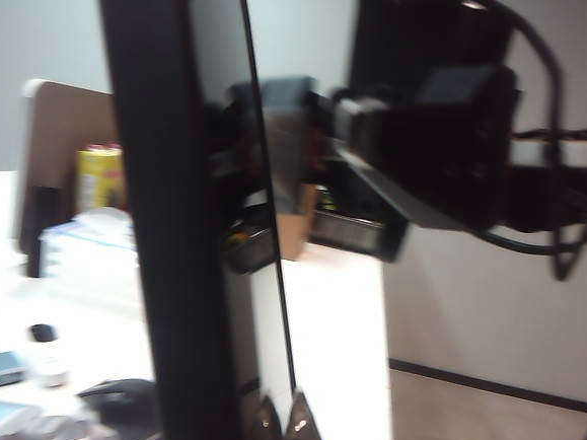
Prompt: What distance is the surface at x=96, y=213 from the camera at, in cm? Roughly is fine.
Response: It's 81 cm away.

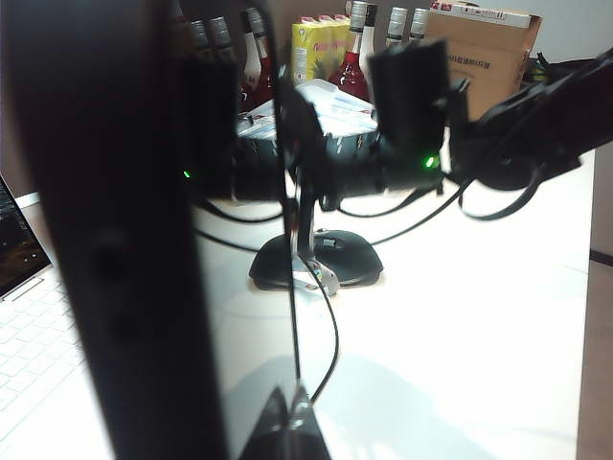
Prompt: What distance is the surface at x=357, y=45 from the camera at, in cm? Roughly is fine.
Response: It's 93 cm away.

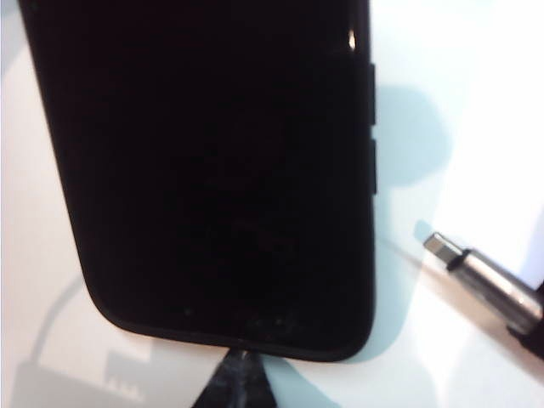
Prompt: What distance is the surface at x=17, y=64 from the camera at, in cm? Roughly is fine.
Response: It's 18 cm away.

